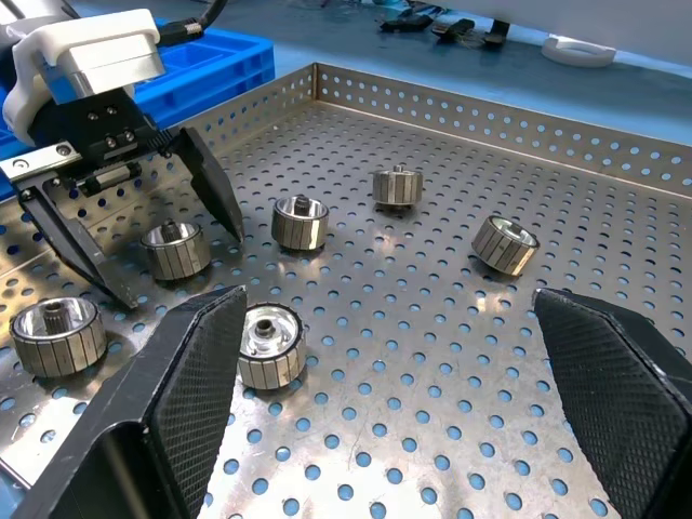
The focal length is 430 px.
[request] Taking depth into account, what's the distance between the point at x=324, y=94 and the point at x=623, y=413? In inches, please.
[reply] The direct distance between the point at x=324, y=94 and the point at x=623, y=413 works out to 17.7 inches.
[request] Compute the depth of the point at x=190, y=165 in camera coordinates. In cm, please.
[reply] In this image, the depth of the point at x=190, y=165 is roughly 27.5 centimetres.
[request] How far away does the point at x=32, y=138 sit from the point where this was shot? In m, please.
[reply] The distance from the camera to the point at x=32, y=138 is 0.229 metres.
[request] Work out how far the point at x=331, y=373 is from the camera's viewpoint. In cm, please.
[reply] The depth of the point at x=331, y=373 is 20.7 centimetres.
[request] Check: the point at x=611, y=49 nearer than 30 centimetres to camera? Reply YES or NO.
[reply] NO
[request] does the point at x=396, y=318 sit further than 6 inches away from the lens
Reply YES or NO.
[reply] YES
